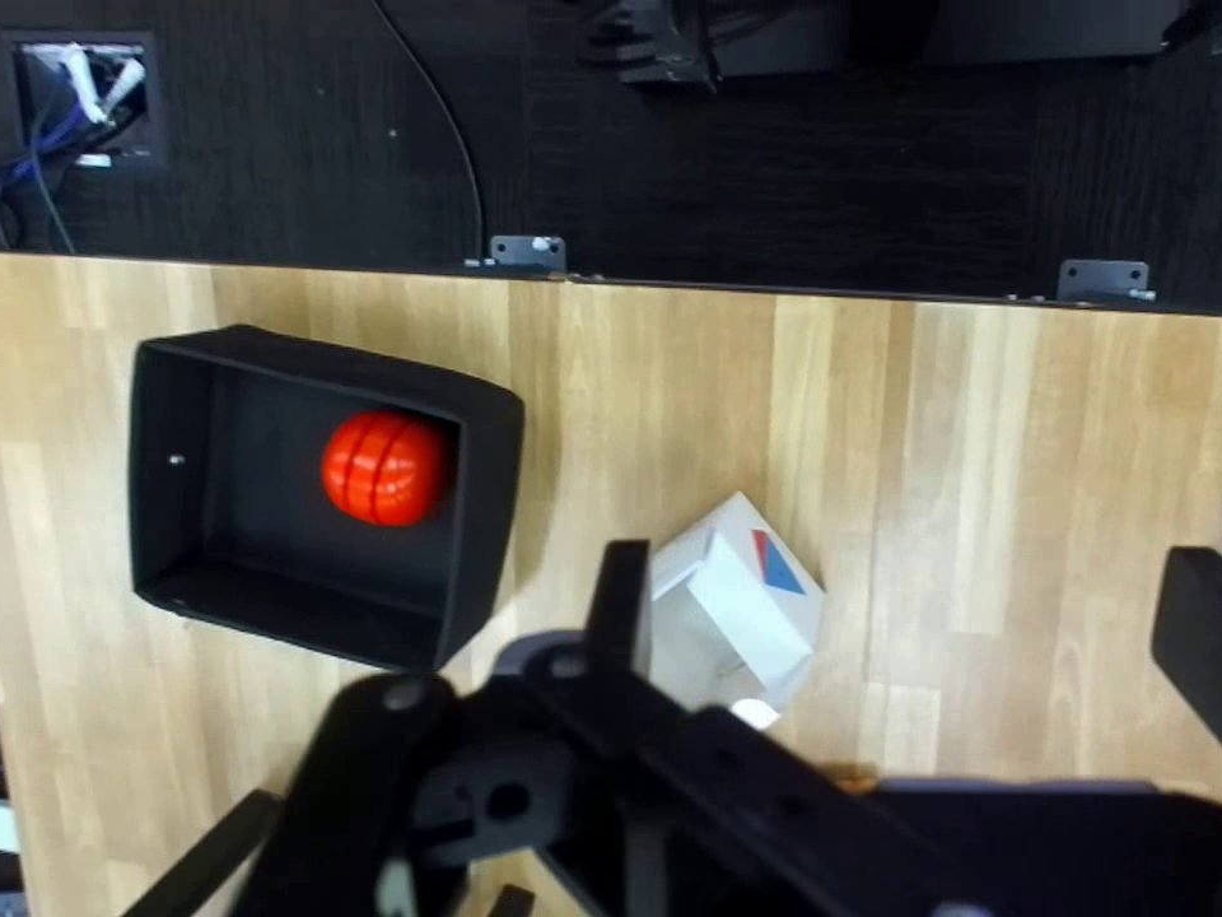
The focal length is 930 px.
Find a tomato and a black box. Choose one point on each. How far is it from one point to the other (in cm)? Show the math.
Tomato: pixel (383, 469), depth ~ 43.4 cm
Black box: pixel (259, 562), depth ~ 50.9 cm
Offset in the image plane ~ 10.9 cm
Depth offset = 50.9 - 43.4 = 7.5 cm
Total distance = sqrt(offset in the image plane**2 + depth offset**2) = sqrt(10.9**2 + 7.5**2) = 13.2 cm
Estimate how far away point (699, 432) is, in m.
0.468
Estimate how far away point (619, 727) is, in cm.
10.0
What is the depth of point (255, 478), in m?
0.506
